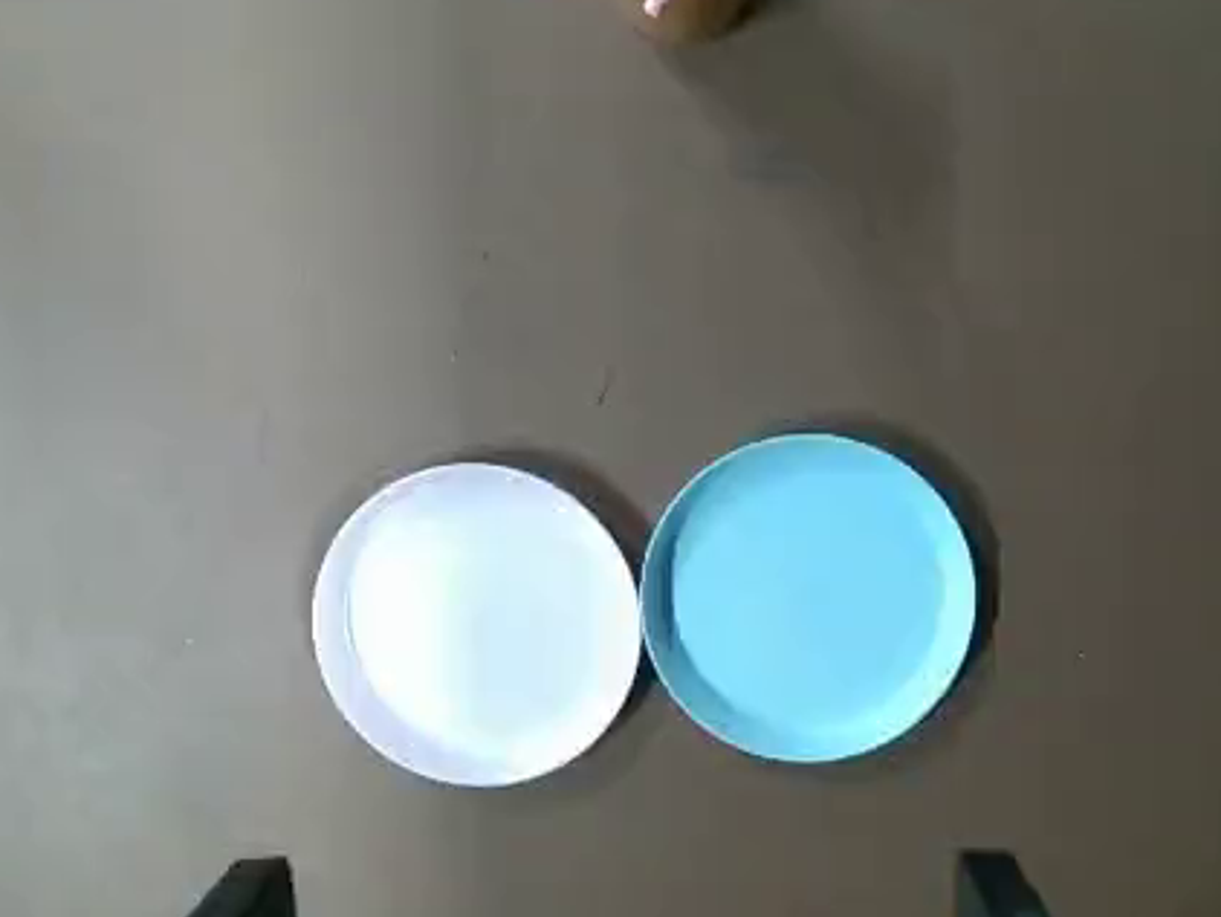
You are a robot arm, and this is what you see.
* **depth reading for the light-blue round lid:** 627 millimeters.
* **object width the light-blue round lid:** 184 millimeters.
